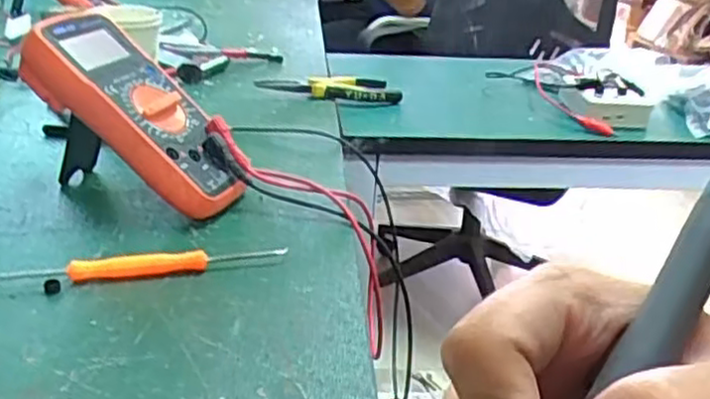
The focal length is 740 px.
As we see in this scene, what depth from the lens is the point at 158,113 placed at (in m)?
0.501

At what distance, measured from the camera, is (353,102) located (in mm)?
796

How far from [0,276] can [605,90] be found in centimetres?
60.7

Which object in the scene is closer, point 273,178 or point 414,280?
point 273,178

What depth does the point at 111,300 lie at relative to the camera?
0.411 metres

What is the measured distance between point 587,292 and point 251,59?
779 millimetres

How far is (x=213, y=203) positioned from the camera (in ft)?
1.641

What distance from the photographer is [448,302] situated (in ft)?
6.183

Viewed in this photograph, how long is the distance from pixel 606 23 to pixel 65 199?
69.94 inches

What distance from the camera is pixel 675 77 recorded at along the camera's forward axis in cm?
95.3

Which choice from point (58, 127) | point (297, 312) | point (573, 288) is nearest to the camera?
point (573, 288)

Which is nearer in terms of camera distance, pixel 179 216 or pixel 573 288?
pixel 573 288

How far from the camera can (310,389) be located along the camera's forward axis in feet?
1.143

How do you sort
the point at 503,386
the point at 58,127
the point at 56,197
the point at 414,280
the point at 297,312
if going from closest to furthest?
the point at 503,386 → the point at 297,312 → the point at 56,197 → the point at 58,127 → the point at 414,280

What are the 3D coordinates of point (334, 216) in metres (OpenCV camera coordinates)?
(-0.014, 0.012, 0.516)

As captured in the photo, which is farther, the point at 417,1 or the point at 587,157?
the point at 417,1

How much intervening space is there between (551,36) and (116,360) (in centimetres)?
156.8

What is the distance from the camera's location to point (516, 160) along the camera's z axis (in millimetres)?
755

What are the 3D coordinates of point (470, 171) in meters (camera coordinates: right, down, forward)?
(0.120, -0.029, 0.766)

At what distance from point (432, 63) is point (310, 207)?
1.753ft

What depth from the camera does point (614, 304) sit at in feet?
0.643

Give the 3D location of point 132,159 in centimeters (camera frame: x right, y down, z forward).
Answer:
(-14.9, -2.7, 49.5)

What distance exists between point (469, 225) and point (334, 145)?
4.418 feet
